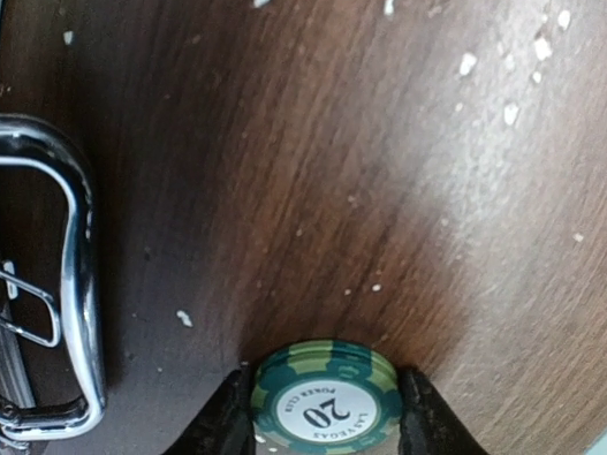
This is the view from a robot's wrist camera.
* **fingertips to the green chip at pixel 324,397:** 0.011 metres
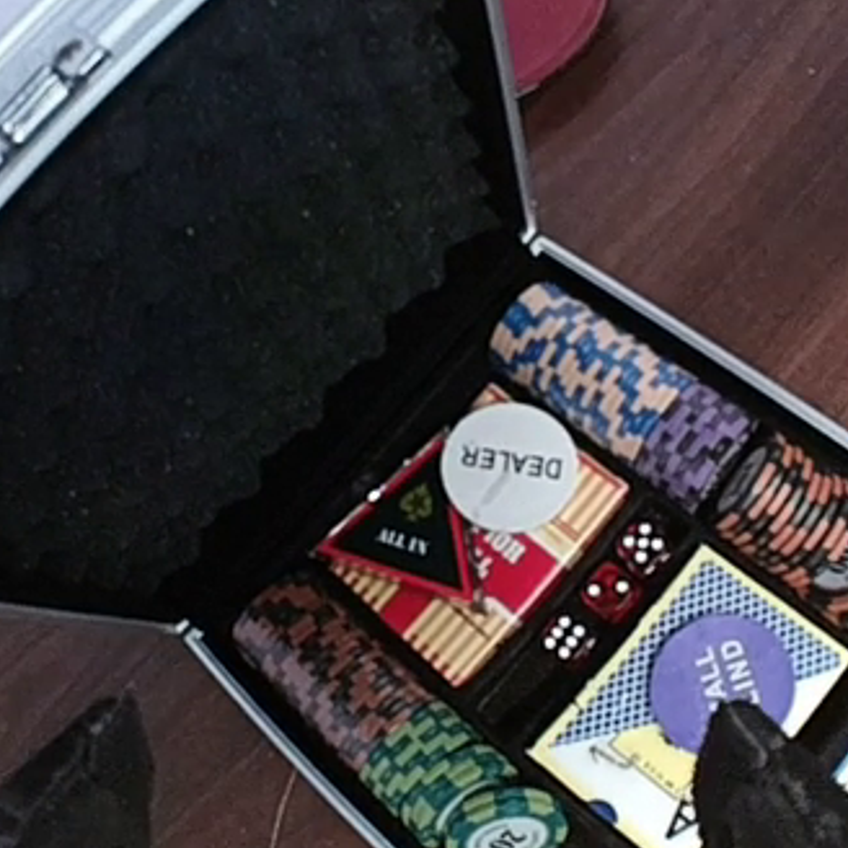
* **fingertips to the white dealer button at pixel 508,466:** 0.203 metres
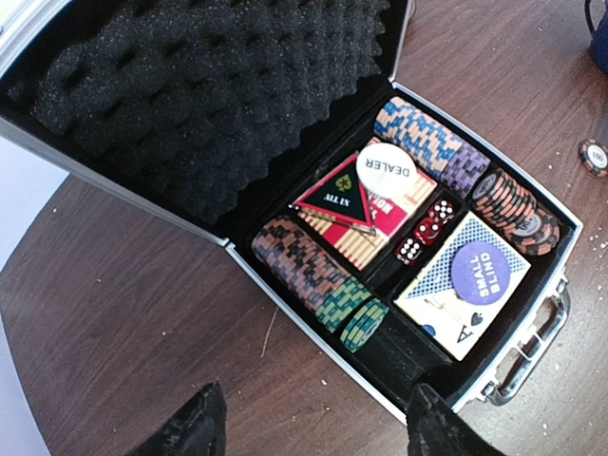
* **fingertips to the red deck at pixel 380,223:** 0.161 metres
